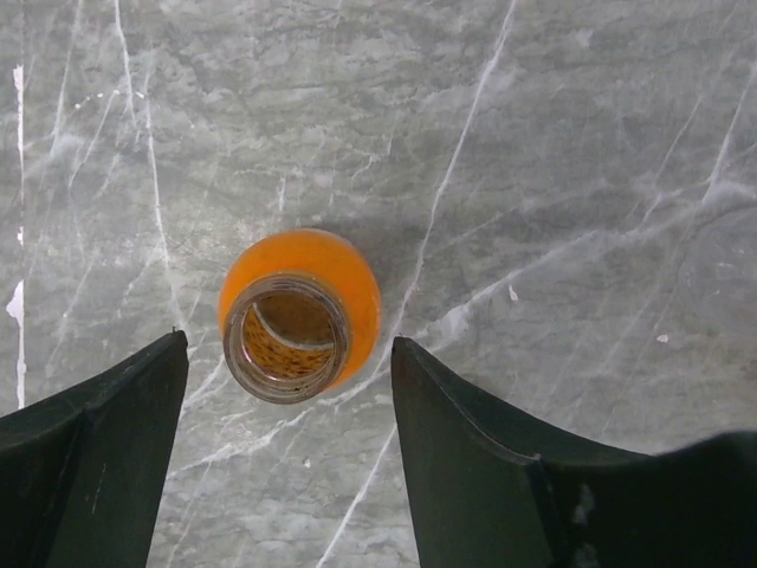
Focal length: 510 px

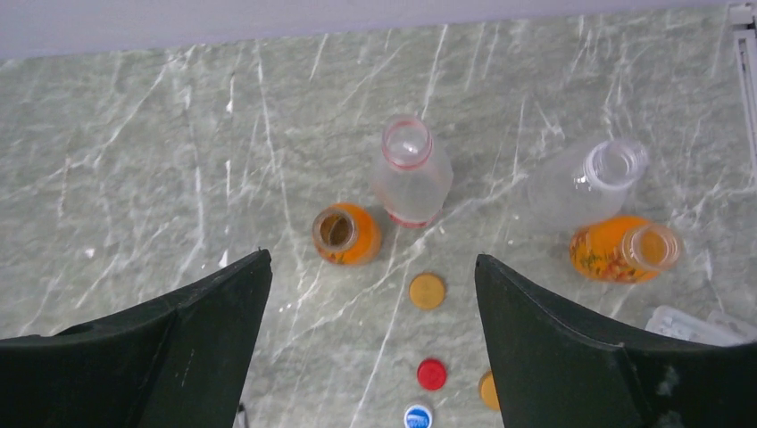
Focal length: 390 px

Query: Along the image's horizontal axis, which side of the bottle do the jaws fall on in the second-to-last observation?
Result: left
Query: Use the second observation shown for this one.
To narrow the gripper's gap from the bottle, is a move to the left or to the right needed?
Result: right
